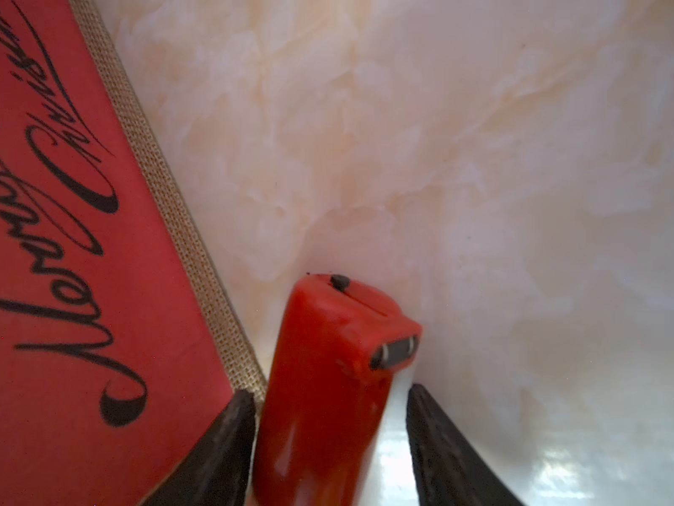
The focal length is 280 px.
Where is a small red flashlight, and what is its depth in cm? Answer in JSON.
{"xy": [330, 372], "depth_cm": 7.3}
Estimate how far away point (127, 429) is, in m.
0.089
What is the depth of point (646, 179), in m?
0.070
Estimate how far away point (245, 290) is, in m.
0.126
